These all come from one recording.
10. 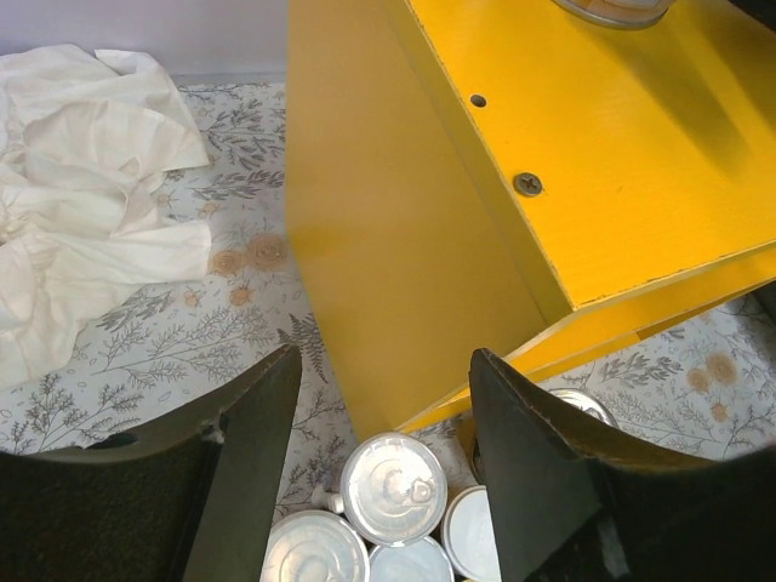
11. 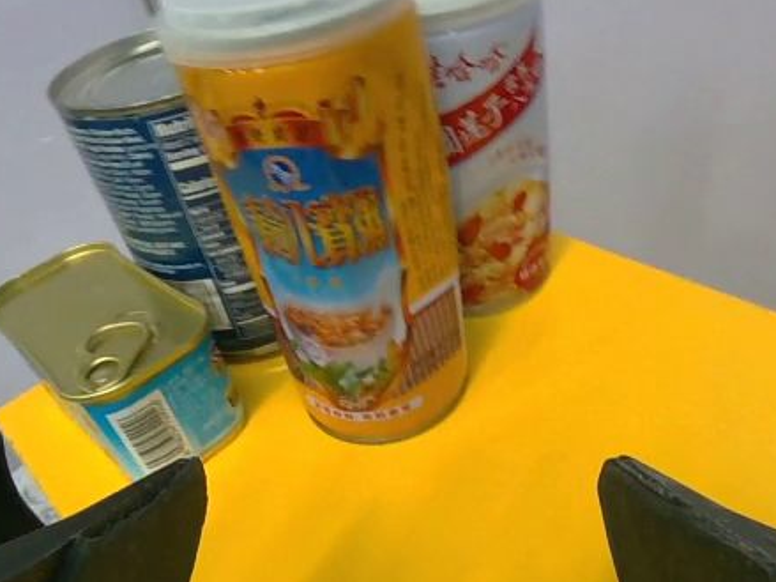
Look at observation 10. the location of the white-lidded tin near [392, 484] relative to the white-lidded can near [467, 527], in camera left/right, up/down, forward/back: 5.6 cm left, 5.7 cm up and 6.2 cm back
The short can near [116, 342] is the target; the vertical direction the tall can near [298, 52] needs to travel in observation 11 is down.
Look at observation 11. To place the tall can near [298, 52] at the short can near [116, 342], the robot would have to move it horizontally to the left in the image.
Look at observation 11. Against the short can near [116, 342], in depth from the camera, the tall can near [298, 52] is closer.
